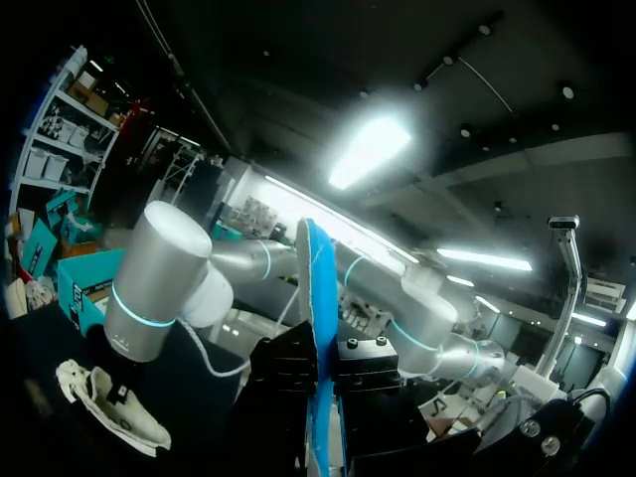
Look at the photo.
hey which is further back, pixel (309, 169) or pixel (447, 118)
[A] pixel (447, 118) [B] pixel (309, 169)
[B]
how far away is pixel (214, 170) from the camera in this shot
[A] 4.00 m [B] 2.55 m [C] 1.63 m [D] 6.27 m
[C]
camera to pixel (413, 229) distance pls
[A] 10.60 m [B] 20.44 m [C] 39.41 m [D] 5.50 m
[D]
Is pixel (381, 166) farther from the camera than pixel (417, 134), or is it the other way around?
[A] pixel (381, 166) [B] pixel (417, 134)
[A]
